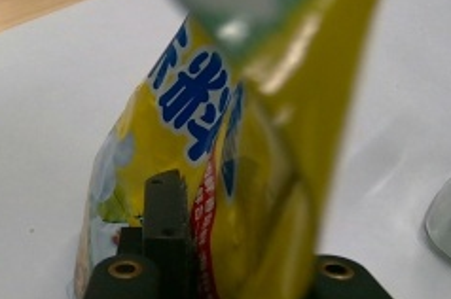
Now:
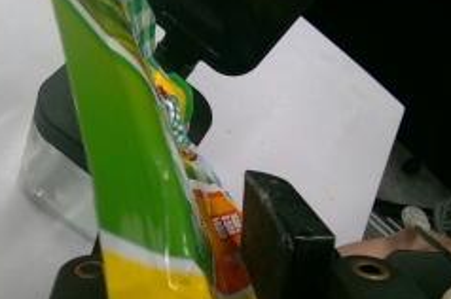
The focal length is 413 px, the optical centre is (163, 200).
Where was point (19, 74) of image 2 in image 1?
[389, 135]
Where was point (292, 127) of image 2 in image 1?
out of view
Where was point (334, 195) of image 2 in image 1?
out of view
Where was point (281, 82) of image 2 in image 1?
out of view
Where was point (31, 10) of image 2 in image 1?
[380, 78]
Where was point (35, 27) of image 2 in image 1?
[388, 93]
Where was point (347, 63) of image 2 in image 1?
out of view
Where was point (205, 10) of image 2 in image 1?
out of view
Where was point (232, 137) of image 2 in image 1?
out of view
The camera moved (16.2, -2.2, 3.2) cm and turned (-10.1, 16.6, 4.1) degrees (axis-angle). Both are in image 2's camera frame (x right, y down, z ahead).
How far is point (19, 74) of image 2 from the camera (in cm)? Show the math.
In image 1: (389, 135)
Lens distortion: small
With the camera's turn undone = (389, 135) rotated by (10.1, -16.6, -4.1) degrees = (250, 57)
Shift in x = 250 − 19 = 231 px
Pixels from centre = 250 − 163 = 87 px
Depth = (focal length × move right − pixels from centre × move ahead) ÷ shift = (413 × 16.2 − 87 × 3.2) ÷ 231 = (6690.6 − 278.4) ÷ 231 = 6412.2 ÷ 231 = 27.8 cm
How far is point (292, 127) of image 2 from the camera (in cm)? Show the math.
In image 1: out of view, so can't triangulate
Estimated depth ≈ 36.2 cm
